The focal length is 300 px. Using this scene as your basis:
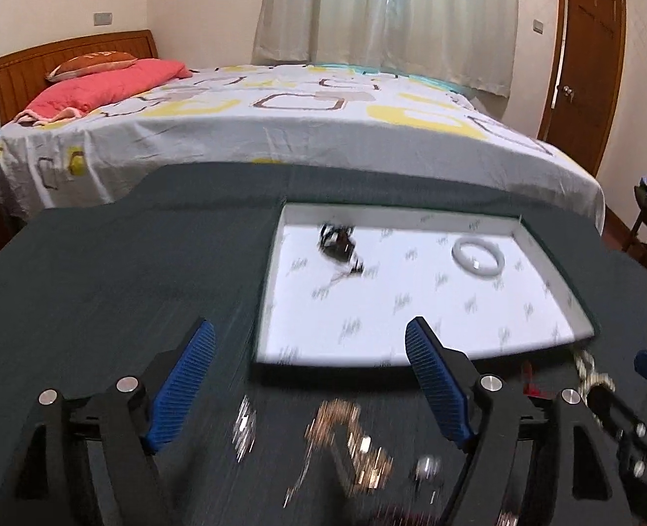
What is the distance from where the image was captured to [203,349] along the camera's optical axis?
10.5cm

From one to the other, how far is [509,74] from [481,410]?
7.110 feet

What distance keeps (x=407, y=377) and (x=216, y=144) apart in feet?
1.79

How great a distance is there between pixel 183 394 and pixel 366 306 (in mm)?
202

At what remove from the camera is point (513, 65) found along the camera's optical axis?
1.38 meters

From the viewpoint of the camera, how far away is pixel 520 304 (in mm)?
274

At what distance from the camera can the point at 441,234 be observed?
0.36 meters

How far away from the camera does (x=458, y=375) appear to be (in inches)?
3.14

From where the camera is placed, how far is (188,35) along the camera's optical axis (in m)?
1.47

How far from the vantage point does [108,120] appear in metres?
0.58

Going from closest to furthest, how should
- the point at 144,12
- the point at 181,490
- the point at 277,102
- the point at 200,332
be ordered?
the point at 200,332, the point at 181,490, the point at 277,102, the point at 144,12

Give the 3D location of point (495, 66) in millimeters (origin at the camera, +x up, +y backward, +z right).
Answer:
(1210, -1386, 1111)

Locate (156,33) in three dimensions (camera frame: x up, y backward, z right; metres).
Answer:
(1.600, -1.435, -1.169)

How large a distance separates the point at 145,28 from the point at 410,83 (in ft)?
6.12

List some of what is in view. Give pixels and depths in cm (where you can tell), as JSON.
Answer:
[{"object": "shallow white tray", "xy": [291, 350], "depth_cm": 22.7}, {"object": "bed", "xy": [286, 123], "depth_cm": 53.0}, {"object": "round dark table", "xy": [89, 281], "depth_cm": 25.6}, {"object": "white bangle", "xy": [478, 258]}]

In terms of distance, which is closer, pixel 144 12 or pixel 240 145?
pixel 240 145

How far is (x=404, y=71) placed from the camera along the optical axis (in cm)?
151.4
